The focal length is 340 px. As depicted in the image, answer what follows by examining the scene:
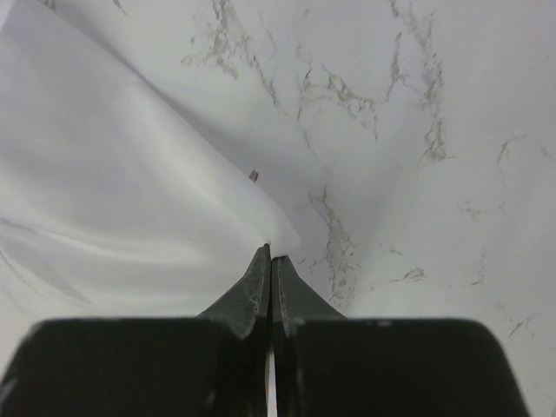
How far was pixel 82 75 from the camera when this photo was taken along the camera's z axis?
193 mm

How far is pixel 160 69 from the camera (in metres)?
0.19

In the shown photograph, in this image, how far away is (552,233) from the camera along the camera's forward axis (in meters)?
0.20

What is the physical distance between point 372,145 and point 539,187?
0.10 metres

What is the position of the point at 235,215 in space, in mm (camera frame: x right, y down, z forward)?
(-23, 3, 194)

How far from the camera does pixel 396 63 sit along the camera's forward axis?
19.0 cm

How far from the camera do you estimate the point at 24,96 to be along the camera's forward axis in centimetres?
19.5

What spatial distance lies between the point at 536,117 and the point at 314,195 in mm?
133

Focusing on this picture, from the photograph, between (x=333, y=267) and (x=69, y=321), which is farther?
(x=333, y=267)

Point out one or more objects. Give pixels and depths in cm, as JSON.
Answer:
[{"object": "shirt", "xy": [113, 200], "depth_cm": 20.1}]

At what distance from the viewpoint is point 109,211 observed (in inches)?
7.93

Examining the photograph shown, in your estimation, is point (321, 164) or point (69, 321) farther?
point (321, 164)

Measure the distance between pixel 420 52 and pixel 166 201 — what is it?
6.60 inches

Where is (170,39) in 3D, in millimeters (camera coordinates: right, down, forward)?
(-60, -96, 191)

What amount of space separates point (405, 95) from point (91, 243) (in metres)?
0.20

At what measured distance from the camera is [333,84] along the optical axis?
0.628 feet

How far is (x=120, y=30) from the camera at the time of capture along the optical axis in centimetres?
19.1
